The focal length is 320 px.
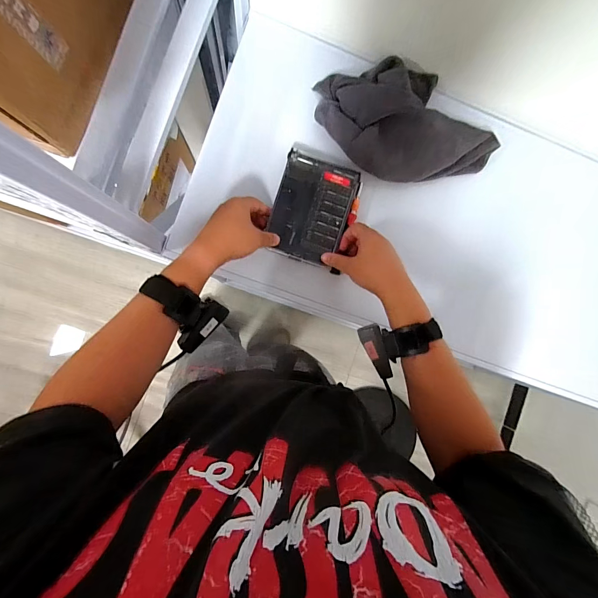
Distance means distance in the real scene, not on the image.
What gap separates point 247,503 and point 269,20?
629 millimetres

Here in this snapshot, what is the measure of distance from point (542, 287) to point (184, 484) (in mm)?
1076

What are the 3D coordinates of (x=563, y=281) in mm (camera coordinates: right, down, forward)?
(723, -48, 885)

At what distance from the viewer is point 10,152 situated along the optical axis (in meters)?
0.201

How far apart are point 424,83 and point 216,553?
24.78 inches

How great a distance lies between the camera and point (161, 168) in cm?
96.2

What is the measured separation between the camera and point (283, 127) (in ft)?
1.657

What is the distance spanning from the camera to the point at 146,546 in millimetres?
184

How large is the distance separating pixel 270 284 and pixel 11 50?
15.39 inches

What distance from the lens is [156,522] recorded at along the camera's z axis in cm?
19.9

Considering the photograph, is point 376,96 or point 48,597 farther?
point 376,96

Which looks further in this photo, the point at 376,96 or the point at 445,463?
the point at 376,96

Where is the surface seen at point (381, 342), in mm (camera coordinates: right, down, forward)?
(107, 57, 419)

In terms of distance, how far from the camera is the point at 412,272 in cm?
106.1

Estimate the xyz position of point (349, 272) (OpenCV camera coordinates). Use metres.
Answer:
(0.070, -0.036, 0.448)

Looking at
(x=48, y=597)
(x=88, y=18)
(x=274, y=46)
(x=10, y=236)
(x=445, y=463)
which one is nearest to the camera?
(x=48, y=597)

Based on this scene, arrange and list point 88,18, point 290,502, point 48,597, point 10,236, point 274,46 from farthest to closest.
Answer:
1. point 10,236
2. point 274,46
3. point 88,18
4. point 290,502
5. point 48,597

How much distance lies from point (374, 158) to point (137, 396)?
44.3cm

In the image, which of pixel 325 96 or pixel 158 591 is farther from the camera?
pixel 325 96

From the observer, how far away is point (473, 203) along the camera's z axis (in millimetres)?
961

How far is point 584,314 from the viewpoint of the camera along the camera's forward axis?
0.860 meters

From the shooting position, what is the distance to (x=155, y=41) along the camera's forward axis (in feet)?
1.326

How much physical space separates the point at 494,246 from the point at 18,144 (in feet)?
3.548
